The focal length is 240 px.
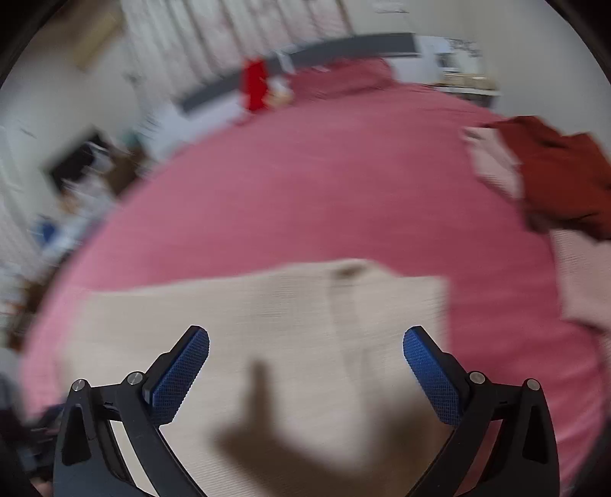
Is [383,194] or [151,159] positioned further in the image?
[151,159]

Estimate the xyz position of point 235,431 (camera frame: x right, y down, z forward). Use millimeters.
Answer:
(-55, 126, 137)

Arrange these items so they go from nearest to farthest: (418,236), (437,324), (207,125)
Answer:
1. (437,324)
2. (418,236)
3. (207,125)

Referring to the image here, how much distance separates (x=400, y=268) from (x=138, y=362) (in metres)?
0.263

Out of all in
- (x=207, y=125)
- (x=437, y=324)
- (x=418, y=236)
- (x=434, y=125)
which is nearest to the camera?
(x=437, y=324)

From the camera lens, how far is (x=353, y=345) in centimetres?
16.7

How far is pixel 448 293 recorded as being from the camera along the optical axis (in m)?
0.172

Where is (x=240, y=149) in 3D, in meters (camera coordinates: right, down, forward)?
(-0.232, -0.379, 0.717)

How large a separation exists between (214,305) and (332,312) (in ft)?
0.413

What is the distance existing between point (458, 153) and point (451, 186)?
0.453ft

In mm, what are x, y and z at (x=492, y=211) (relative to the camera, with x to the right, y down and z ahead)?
(222, -60, 219)

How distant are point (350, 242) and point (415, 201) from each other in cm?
10.8

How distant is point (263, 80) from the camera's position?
4.273 feet

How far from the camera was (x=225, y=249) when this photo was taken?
0.306 metres

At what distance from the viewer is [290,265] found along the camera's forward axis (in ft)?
0.813

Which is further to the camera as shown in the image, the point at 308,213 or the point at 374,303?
the point at 308,213

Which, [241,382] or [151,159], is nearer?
[241,382]

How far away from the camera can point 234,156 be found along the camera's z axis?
67.4 cm

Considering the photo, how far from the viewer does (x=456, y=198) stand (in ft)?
0.833

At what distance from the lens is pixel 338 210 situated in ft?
0.971

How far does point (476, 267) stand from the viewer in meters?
0.180

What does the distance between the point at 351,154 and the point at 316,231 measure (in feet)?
0.789

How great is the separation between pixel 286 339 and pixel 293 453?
93 millimetres
